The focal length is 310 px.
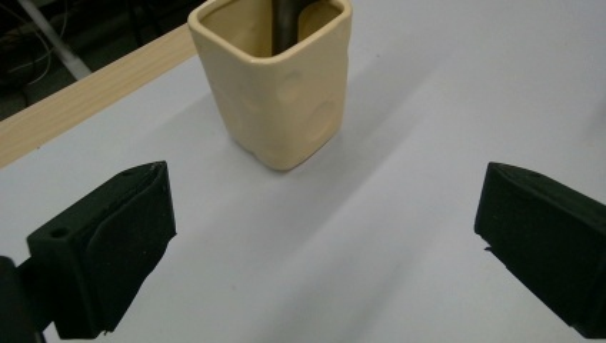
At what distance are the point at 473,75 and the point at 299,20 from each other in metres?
0.193

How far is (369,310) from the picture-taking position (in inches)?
7.56

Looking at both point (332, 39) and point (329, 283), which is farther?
point (329, 283)

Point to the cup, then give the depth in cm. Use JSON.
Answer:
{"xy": [286, 86], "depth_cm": 17.8}

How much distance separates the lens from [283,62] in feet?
0.540

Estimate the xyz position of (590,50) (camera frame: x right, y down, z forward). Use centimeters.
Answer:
(29.7, -12.5, 31.8)

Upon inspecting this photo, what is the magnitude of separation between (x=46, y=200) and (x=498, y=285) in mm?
340

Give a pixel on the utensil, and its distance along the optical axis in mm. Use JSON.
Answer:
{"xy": [289, 25], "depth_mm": 211}

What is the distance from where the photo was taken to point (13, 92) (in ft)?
4.377

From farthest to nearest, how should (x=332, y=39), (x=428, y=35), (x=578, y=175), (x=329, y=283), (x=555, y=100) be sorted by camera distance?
1. (x=428, y=35)
2. (x=555, y=100)
3. (x=578, y=175)
4. (x=329, y=283)
5. (x=332, y=39)

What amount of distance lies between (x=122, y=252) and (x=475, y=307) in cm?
20.2

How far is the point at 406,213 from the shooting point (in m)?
0.227

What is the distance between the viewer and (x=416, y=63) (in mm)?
318

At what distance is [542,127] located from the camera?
0.266 metres

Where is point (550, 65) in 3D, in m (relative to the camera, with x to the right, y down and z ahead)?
(0.250, -0.108, 0.310)

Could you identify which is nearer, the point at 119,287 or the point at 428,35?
the point at 119,287

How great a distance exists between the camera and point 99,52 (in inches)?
57.39

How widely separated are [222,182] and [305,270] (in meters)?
0.097

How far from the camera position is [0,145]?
316 millimetres
